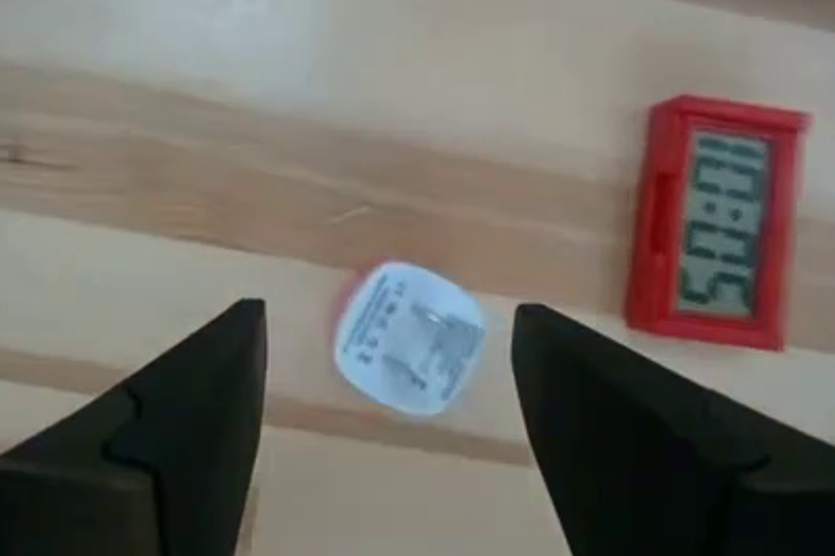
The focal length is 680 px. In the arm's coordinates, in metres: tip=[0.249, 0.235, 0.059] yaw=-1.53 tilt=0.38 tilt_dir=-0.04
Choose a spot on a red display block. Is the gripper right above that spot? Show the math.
Red display block: pixel (718, 223)
Spot straight below the gripper: (371, 305)
Offset right in the picture ≈ 0.092 m
Offset up in the picture ≈ 0.018 m
Picture right, in the arm's axes = (cos(yaw), sin(yaw)) = (cos(-1.53), sin(-1.53)) = (0.041, -0.999)
Picture up, in the arm's axes = (-sin(yaw), cos(yaw)) = (0.999, 0.041)
Move = offset right · picture right + offset up · picture up = 0.092 · (0.041, -0.999) + 0.018 · (0.999, 0.041) = (0.022, -0.091) m
New position = tip + move = (0.249, 0.235) + (0.022, -0.091) = (0.271, 0.144) m
Distance to move = √(0.022² + (-0.091)²) = 0.094 m
Lined up (within 0.02 m)? 0.094 ≥ 0.02, so no
